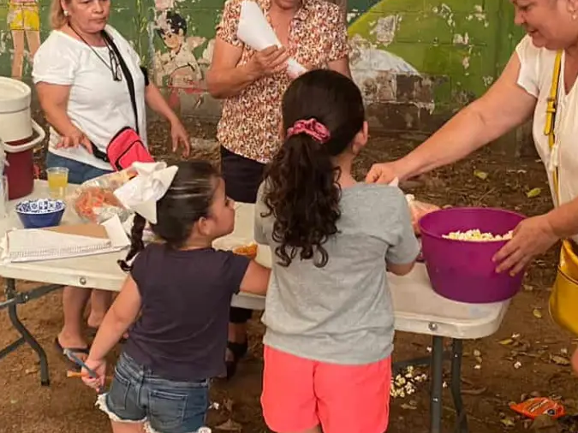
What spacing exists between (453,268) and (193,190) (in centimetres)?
69

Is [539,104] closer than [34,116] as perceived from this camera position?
Yes

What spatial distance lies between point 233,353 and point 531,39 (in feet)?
6.20

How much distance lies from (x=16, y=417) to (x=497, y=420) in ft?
5.98

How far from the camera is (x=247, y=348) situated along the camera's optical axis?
3747 mm

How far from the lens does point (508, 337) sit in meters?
3.90

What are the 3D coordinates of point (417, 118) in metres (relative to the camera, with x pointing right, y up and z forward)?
(0.93, 0.71, 6.30)

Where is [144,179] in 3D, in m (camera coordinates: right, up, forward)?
(-0.35, 0.09, 2.10)

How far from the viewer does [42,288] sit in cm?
341

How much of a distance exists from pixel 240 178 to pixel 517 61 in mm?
1191

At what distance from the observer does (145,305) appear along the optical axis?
2206 mm

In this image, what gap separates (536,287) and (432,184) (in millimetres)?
1523

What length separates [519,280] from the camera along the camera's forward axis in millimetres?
2235

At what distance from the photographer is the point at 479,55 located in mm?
5988

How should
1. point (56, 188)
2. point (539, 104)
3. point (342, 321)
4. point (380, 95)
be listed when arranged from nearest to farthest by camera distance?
point (342, 321)
point (539, 104)
point (56, 188)
point (380, 95)

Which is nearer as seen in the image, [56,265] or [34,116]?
[56,265]

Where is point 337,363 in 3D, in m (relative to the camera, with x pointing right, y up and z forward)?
(0.11, -0.34, 2.06)

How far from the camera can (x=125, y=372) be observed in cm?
228

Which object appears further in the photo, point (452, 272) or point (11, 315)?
point (11, 315)

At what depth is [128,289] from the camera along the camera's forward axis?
225 centimetres

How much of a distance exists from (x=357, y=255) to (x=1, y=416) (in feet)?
6.50

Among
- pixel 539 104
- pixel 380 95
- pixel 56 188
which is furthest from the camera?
pixel 380 95

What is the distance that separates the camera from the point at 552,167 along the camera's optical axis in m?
2.29
